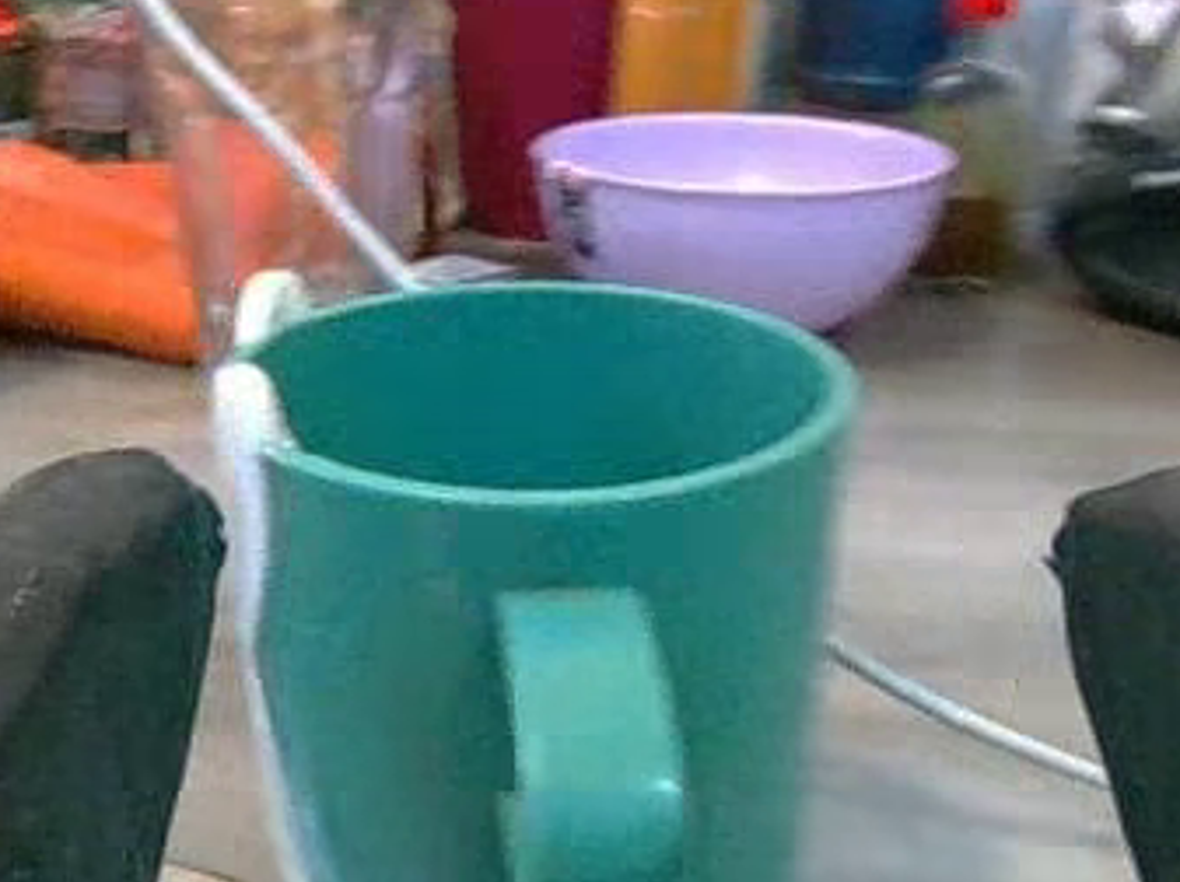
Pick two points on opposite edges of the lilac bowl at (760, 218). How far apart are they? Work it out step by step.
Real span: about 12.8 cm
Edges: (543, 200), (930, 232)
Span in the image = sqrt((930 - 543)^2 + (232 - 200)^2) = 388 px
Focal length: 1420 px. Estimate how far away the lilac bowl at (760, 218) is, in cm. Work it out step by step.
Distance = focal length * real span / span in the image = 1420 * 12.8 / 388 = 46.8 cm
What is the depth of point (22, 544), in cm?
7.7
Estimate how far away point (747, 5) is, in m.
0.56
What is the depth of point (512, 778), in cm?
16.1
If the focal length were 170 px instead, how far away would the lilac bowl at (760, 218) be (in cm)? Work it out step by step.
Distance = focal length * real span / span in the image = 170 * 12.8 / 388 = 5.6 cm
